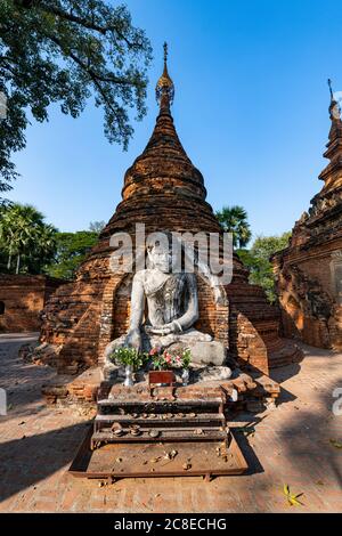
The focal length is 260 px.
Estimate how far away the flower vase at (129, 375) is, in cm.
404.7
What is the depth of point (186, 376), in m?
4.19
